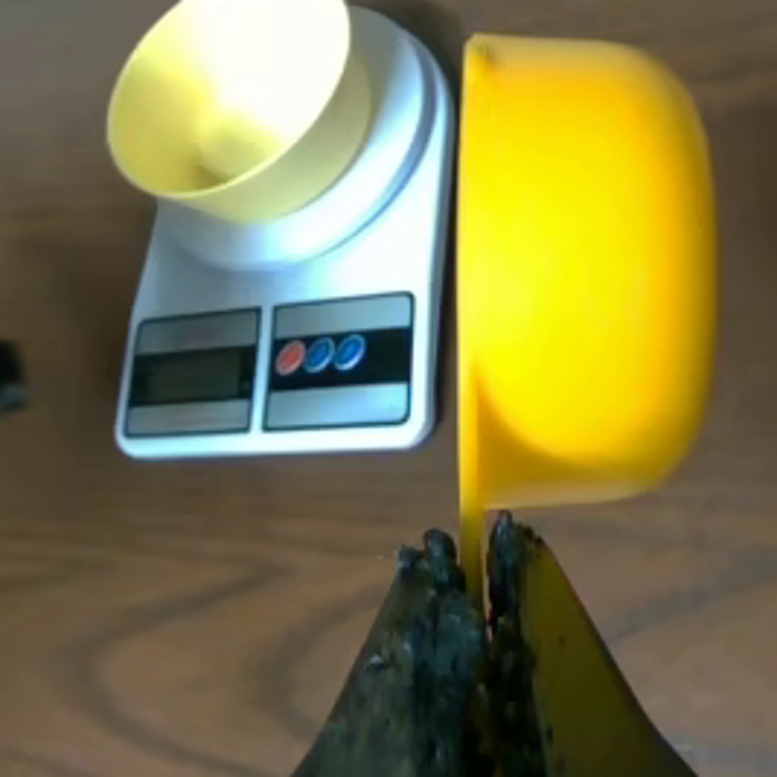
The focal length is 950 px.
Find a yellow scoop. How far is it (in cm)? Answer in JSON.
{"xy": [586, 260], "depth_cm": 9.6}
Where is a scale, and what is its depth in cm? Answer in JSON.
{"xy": [280, 365], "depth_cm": 39.9}
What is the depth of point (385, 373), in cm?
37.8
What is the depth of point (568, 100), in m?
0.10
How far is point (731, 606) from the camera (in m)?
0.31
